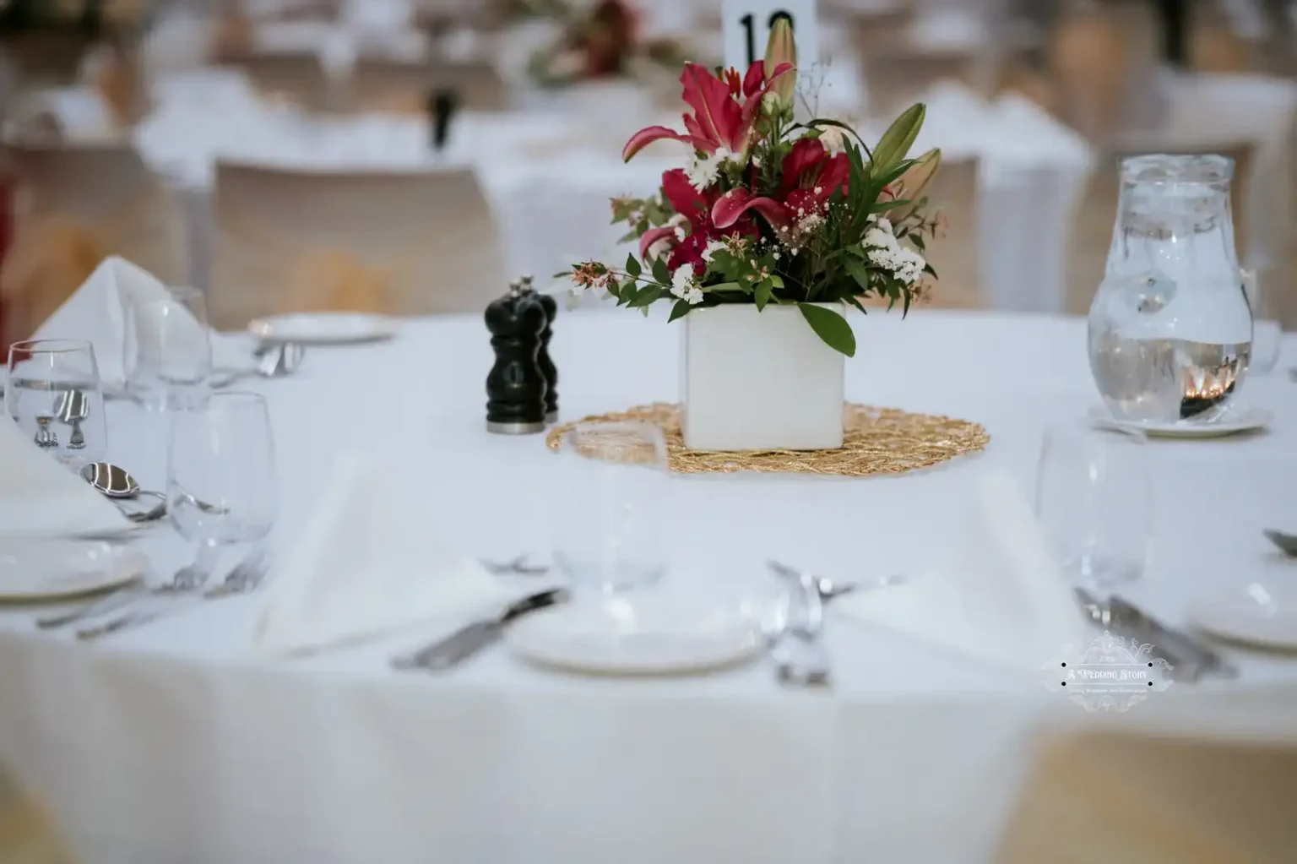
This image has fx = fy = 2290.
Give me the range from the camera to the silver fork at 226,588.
1.43 m.
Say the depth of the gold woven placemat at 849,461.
1.78 m.
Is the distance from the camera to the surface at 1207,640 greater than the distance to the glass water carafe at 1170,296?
No.
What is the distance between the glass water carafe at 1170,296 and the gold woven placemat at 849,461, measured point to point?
0.30 m.
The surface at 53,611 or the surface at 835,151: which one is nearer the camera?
The surface at 53,611.
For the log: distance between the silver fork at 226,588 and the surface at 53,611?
0.10 m.
